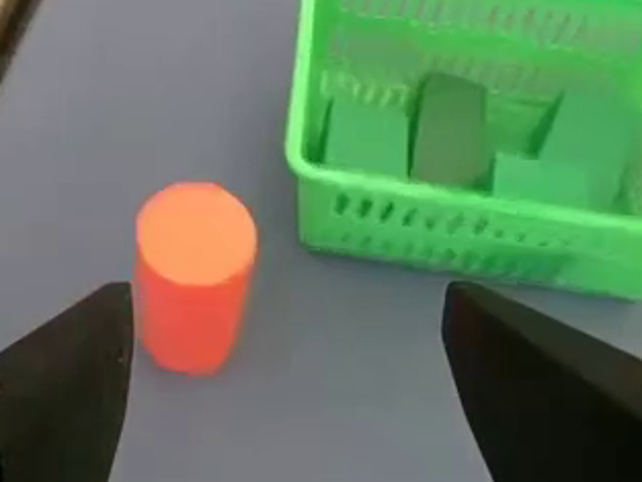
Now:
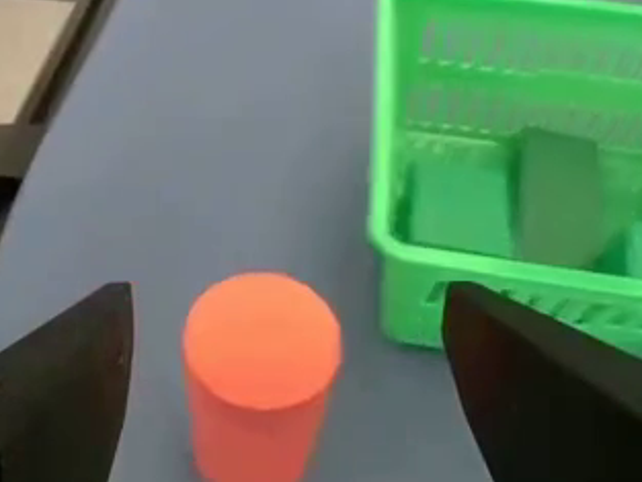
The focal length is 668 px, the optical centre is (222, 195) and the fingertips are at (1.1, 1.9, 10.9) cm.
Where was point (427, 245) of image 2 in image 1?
[336, 166]
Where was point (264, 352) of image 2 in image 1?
[196, 243]
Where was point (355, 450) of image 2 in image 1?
[274, 329]
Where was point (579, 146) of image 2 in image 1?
[469, 89]
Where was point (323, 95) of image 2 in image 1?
[257, 34]
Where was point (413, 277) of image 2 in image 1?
[322, 192]
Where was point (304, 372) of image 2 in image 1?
[226, 258]
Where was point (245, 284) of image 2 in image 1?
[182, 191]
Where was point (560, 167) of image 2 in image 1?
[451, 105]
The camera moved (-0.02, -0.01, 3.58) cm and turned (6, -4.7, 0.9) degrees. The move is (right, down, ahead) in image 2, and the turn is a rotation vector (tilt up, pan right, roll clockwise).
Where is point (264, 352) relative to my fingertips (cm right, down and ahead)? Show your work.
Match in image 1: (196, 243)
Lens distortion: small
With the camera's turn undone = (196, 243) rotated by (-6, 4.7, -0.9) degrees = (252, 314)
Parallax in y = 314 − 352 = -38 px
Pixels from centre = 314 − 195 = 119 px
Depth = (focal length × move down − pixels from centre × move ahead) ÷ parallax = (668 × (-0.01) − 119 × 3.58) ÷ (-38) = (-6.68 − 426.02) ÷ (-38) = -432.7 ÷ (-38) = 11.4 cm
Right of the camera = (x − centre x) × depth ÷ focal length = (264 − 222) × 11.4 ÷ 668 = 0.7 cm
Down from the camera = (y − centre y) × depth ÷ focal length = (352 − 195) × 11.4 ÷ 668 = 2.7 cm
Offset = (right, down, depth) − fingertips = (0.7, 2.7, 11.4) − (1.1, 1.9, 10.9) = (-0.4, 0.8, 0.5) cm
Between the fingers? yes
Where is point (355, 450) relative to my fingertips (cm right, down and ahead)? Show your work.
Match in image 1: (274, 329)
Lens distortion: small
With the camera's turn undone = (274, 329) rotated by (-6, 4.7, -0.9) degrees = (335, 404)
Parallax in y = 404 − 450 = -46 px
Pixels from centre = 404 − 195 = 209 px
Depth = (focal length × move down − pixels from centre × move ahead) ÷ parallax = (668 × (-0.01) − 209 × 3.58) ÷ (-46) = (-6.68 − 748.22) ÷ (-46) = -754.9 ÷ (-46) = 16.4 cm
Right of the camera = (x − centre x) × depth ÷ focal length = (355 − 222) × 16.4 ÷ 668 = 3.3 cm
Down from the camera = (y − centre y) × depth ÷ focal length = (450 − 195) × 16.4 ÷ 668 = 6.3 cm
Offset = (right, down, depth) − fingertips = (3.3, 6.3, 16.4) − (1.1, 1.9, 10.9) = (2.2, 4.4, 5.5) cm
Between the fingers? no
